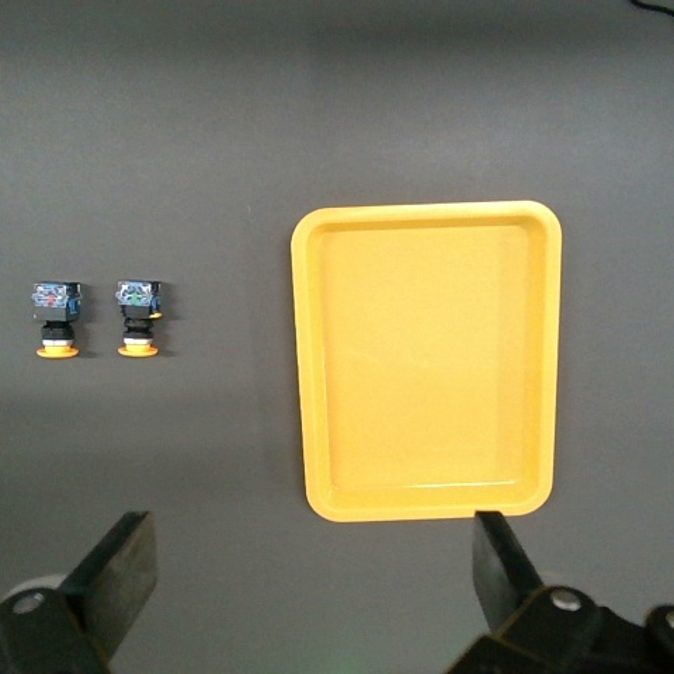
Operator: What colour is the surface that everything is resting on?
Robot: Dark grey.
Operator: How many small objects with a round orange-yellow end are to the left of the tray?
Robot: There are two of them.
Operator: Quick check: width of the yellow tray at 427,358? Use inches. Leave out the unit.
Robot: 10.5
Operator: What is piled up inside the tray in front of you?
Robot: Nothing, the tray is empty.
